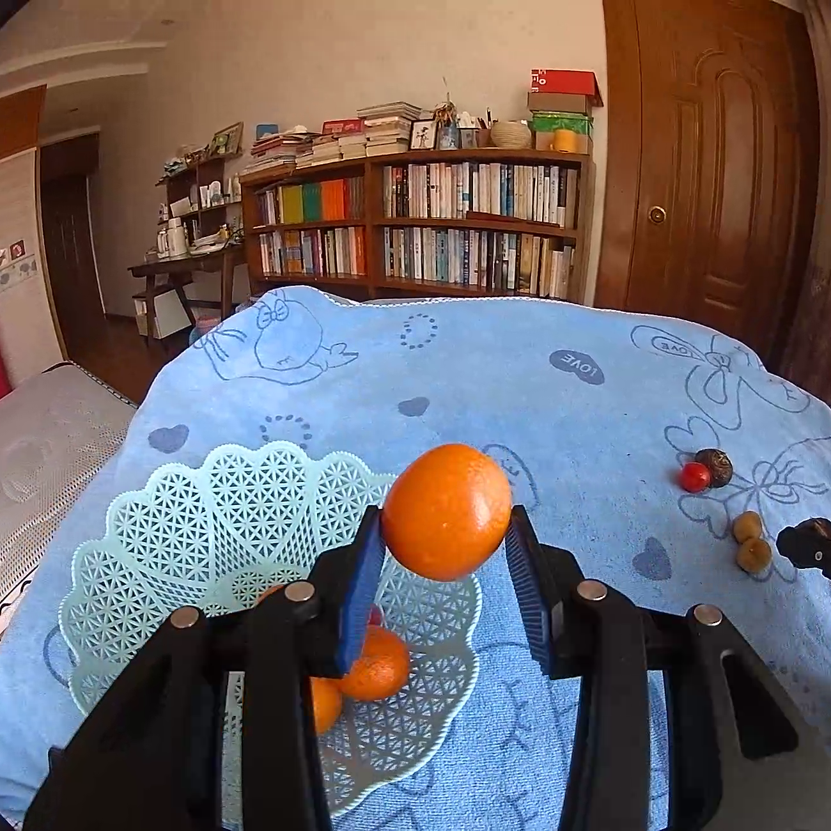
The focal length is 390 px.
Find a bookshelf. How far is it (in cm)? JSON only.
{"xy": [367, 223], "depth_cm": 142.4}
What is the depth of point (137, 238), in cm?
265.2
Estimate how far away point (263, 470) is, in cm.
23.9
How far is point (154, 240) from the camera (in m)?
2.518
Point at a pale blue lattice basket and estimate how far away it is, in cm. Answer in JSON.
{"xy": [207, 537], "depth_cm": 21.3}
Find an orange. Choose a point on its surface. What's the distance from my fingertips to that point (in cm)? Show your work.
Where the fingertips would meet: pixel (442, 521), depth: about 13.1 cm
Orange: pixel (445, 520), depth: about 10.4 cm
Forward = object depth - fingertip depth = 10.4 - 13.1 = -2.7 cm
Right of the fingertips: about 0.1 cm
Down from the fingertips: about -0.7 cm
Straight-line distance = sqrt(forward^2 + right^2 + down^2) = sqrt((-2.7)^2 + 0.1^2 + (-0.7)^2) = 2.8 cm
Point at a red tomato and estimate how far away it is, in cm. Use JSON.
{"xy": [693, 477], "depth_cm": 28.0}
